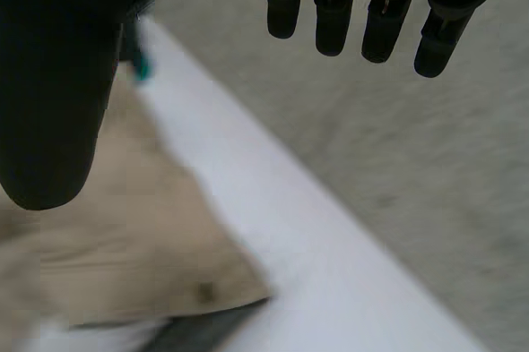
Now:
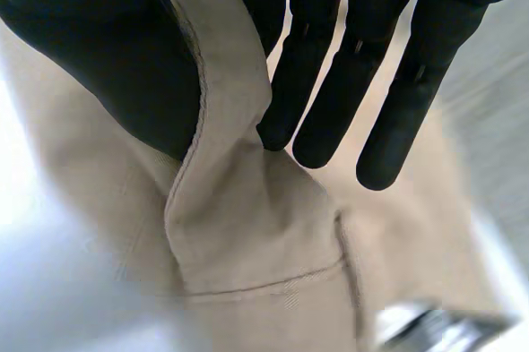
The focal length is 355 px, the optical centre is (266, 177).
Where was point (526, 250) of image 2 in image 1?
[384, 228]
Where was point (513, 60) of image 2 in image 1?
[332, 96]
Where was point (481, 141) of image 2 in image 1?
[331, 158]
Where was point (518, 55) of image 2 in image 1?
[334, 91]
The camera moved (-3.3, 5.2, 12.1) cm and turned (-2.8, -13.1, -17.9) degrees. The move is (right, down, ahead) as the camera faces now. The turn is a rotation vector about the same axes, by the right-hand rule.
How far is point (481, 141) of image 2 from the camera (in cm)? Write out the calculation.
Same point in image 1: (331, 158)
Lens distortion: small
Corrected for the turn = (331, 158) rotated by (2.8, 13.1, 17.9) degrees = (425, 175)
Parallax in x = 425 - 481 = -56 px
Pixels from centre = 425 - 266 = 159 px
Depth = (focal length * move right - pixels from centre * move ahead) / parallax = (355 * (-3.3) - 159 * 12.1) / (-56) = (-1171.5 - 1923.9) / (-56) = -3095.4 / (-56) = 55.3 cm
